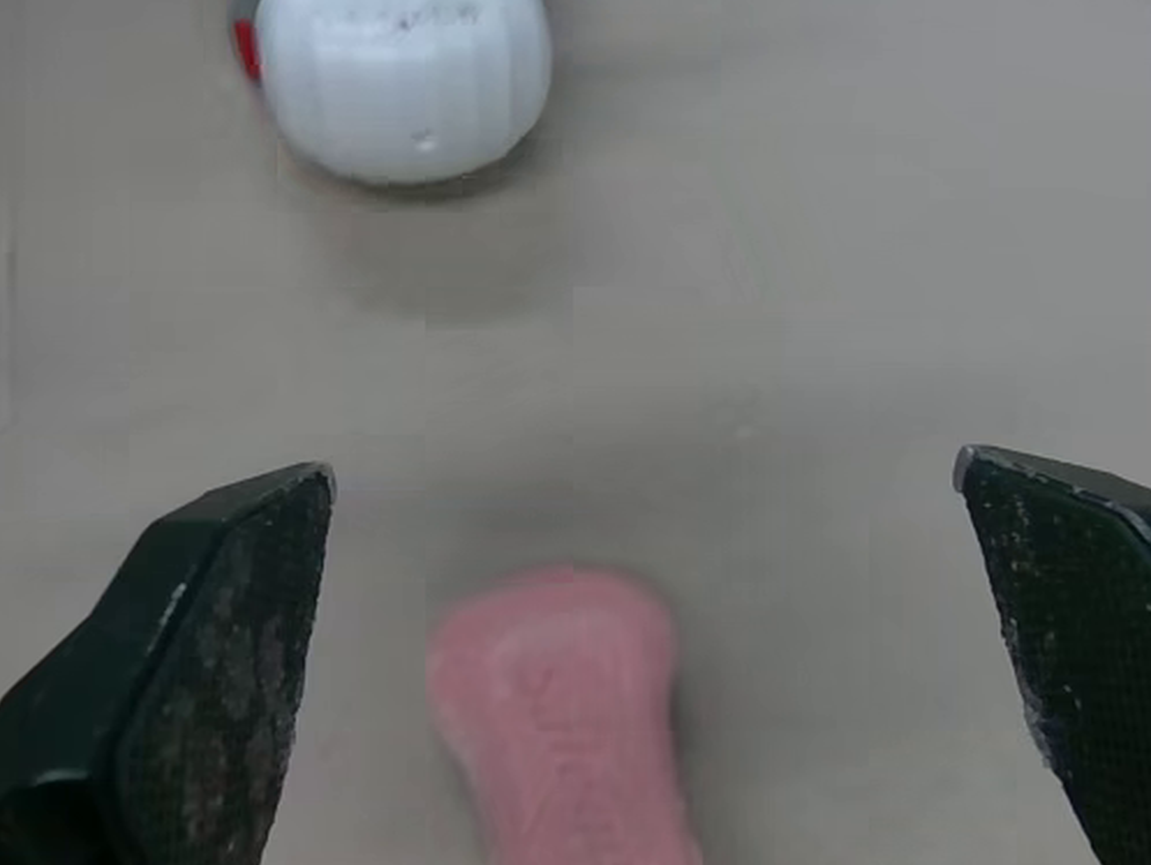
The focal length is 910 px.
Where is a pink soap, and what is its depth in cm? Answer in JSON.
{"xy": [551, 669], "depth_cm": 14.9}
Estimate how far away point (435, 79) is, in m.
0.20
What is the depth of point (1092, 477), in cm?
8.2
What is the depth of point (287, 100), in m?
0.20
